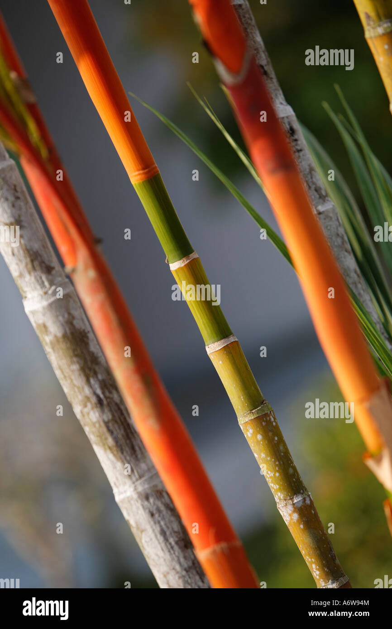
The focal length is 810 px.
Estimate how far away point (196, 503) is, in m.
0.585
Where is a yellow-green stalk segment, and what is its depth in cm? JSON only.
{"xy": [243, 391], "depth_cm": 79.2}
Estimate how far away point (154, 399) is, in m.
0.577
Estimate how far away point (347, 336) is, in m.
0.543
